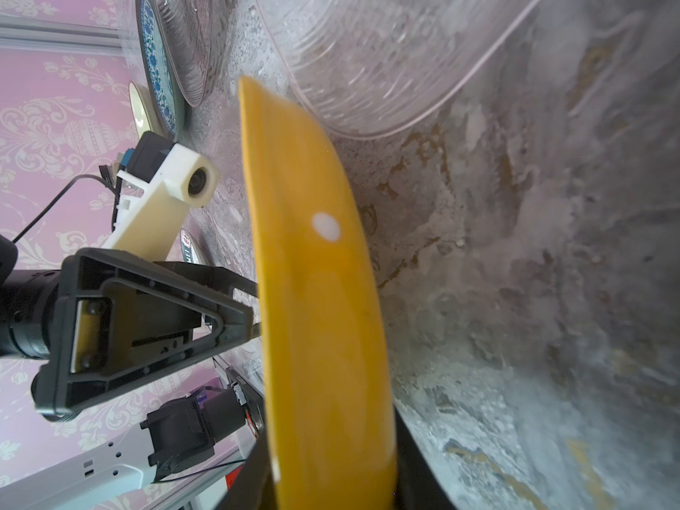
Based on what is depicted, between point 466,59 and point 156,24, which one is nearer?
point 466,59

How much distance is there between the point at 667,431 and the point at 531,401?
0.031m

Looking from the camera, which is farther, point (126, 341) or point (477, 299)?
point (126, 341)

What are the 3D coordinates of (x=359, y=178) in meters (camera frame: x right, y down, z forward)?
(0.009, -0.035, 0.137)

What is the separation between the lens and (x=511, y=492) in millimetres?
118

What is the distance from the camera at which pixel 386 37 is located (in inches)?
4.14

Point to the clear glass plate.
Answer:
(363,66)

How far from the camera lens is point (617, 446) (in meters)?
0.084

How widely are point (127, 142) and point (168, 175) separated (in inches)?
26.69

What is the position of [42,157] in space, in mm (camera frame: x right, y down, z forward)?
(-639, -196, 591)

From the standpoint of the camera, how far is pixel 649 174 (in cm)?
6.5

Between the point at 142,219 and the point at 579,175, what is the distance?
0.215m

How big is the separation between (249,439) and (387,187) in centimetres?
9.9

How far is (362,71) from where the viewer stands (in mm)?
118

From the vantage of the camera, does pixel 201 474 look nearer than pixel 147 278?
No

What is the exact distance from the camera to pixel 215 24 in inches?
8.49

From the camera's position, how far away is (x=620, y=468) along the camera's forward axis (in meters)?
0.086

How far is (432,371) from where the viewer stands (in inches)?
5.29
